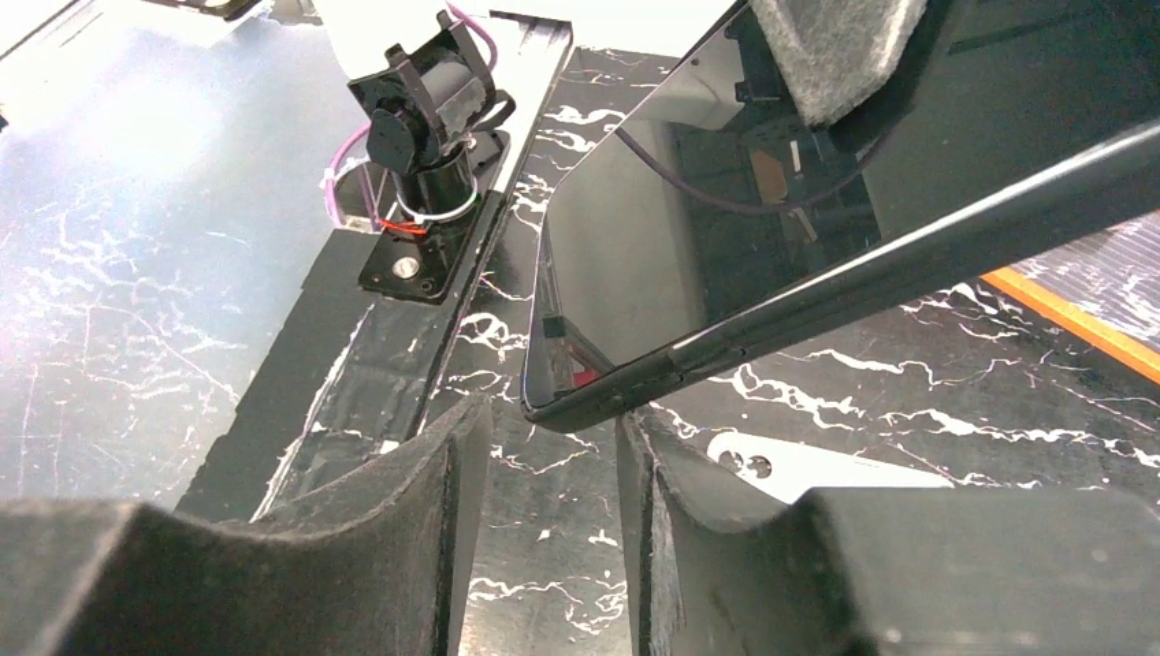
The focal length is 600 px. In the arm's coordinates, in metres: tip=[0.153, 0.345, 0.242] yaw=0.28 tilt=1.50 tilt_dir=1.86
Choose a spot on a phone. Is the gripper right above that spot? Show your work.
Phone: at (747, 226)
Going straight down, the gripper lands at: (549, 404)
Gap right in the image: about 0.035 m
Gap up in the image: about -0.003 m
Image right, in the arm's axes = (cos(yaw), sin(yaw)) = (cos(0.28), sin(0.28)) = (0.961, 0.276)
Image up, in the arm's axes = (-sin(yaw), cos(yaw)) = (-0.276, 0.961)
Move = gap right * image right + gap up * image up = 0.035 * (0.961, 0.276) + (-0.003) * (-0.276, 0.961) = (0.034, 0.007) m
New position = tip + move = (0.153, 0.345) + (0.034, 0.007) = (0.187, 0.352) m
Distance to move = sqrt(0.034^2 + 0.007^2) = 0.035 m
Lined up (within 0.02 m)? 0.035 >= 0.02, so no
